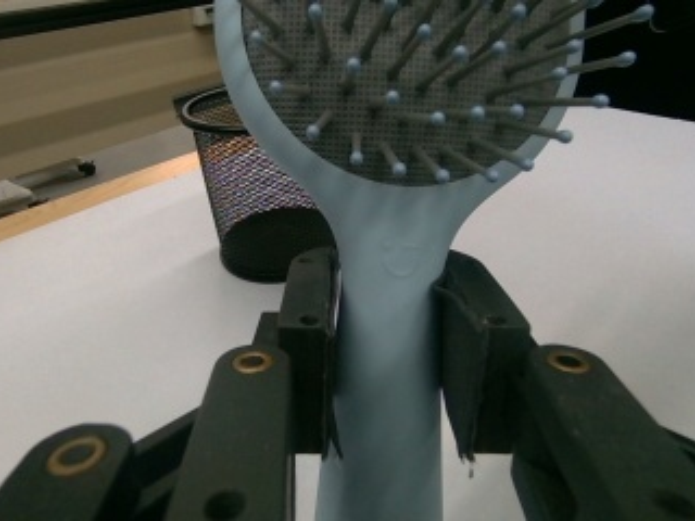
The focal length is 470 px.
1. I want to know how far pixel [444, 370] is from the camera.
8.8 centimeters
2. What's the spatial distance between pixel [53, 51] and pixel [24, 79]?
9.9 centimeters
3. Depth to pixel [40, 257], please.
32.8 centimeters
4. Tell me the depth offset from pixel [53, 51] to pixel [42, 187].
66.3 centimeters
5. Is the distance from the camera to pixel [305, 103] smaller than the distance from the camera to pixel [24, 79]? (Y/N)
Y
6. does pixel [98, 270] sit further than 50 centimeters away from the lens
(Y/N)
N
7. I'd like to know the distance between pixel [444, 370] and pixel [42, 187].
213.6 centimeters
